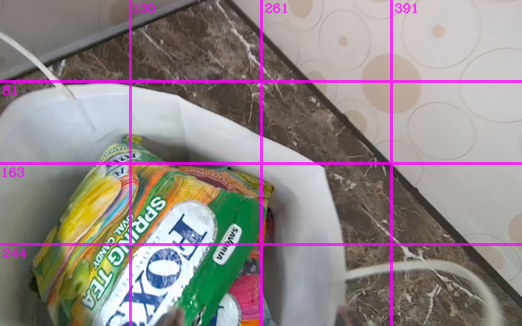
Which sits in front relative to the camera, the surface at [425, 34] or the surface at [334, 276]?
the surface at [334, 276]

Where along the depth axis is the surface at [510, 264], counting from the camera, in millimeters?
around 538 mm

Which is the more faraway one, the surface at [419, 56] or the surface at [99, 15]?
the surface at [99, 15]

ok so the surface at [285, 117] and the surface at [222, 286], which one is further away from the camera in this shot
the surface at [285, 117]

